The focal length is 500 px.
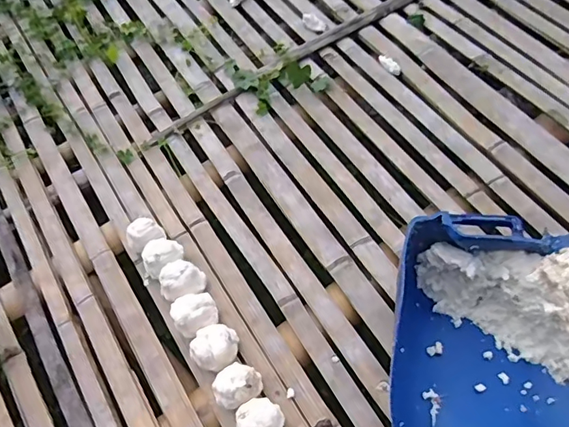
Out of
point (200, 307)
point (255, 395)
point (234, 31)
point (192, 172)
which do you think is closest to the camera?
point (255, 395)

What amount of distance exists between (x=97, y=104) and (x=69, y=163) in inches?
6.80

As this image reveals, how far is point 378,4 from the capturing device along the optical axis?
1236 mm

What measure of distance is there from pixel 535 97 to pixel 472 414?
26.15 inches

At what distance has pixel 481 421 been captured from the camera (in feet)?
2.212

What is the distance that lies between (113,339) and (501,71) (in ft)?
3.106

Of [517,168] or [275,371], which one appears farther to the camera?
[517,168]

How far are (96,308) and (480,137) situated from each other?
2.632ft

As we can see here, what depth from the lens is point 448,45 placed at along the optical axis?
3.732 ft

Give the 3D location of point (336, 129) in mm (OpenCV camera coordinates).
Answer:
(111, -174, 1056)

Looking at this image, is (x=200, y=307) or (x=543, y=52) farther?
(x=543, y=52)

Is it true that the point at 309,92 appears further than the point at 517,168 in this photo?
Yes

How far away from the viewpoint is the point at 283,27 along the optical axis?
4.141 ft

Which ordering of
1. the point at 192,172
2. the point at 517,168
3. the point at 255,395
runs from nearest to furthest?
the point at 255,395, the point at 517,168, the point at 192,172

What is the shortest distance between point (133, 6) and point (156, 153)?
51.5cm

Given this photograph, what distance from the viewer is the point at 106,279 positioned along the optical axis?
945 millimetres

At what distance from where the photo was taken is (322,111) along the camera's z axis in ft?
3.569

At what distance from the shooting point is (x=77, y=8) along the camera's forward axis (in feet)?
4.547

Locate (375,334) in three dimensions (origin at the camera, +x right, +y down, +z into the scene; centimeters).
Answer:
(15.1, 20.1, 79.8)

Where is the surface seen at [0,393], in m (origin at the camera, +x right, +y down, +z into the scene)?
(-0.477, 0.304, 0.834)

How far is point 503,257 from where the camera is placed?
73.9 cm

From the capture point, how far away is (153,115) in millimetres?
1167

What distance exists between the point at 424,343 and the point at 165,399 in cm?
42.6
